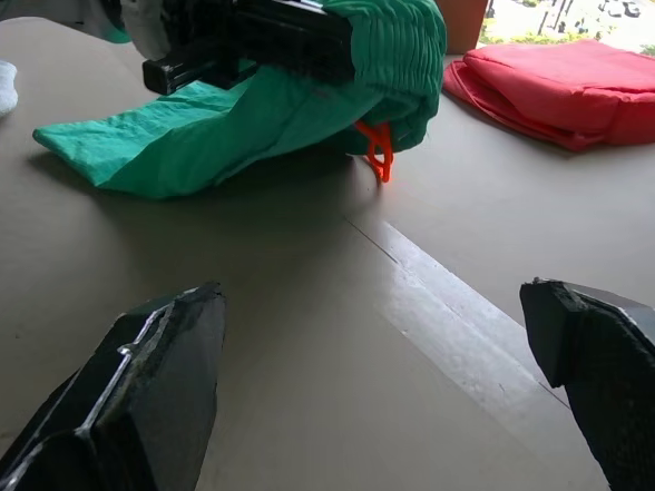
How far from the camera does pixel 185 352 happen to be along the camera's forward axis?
0.245 ft

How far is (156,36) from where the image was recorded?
0.716 ft

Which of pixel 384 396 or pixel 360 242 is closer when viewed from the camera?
pixel 384 396

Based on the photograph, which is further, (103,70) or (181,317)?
(103,70)

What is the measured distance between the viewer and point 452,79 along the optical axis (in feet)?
1.485

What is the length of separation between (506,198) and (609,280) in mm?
87

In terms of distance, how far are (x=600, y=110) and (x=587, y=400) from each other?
382 millimetres

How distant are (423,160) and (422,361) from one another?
18.4 centimetres

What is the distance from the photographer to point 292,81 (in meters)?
0.232

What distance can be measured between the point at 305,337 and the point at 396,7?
0.164m

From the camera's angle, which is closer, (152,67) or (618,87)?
(152,67)

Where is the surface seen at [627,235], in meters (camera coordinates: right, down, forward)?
(0.196, -0.006, 0.278)

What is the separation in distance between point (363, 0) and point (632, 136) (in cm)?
31.9

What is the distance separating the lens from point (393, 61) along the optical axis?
21.1cm

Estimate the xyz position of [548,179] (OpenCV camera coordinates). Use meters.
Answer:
(0.168, -0.050, 0.326)

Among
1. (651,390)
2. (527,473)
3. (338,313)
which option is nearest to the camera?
(651,390)

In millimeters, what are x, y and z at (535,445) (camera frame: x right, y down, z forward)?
(85, 82, 174)

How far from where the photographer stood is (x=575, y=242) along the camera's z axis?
0.271 meters

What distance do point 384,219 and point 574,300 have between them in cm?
20.6

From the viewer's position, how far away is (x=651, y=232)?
0.280m

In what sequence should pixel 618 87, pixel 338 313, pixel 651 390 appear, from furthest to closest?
pixel 618 87, pixel 338 313, pixel 651 390

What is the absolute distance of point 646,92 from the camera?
1.325ft

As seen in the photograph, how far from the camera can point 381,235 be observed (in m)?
0.273
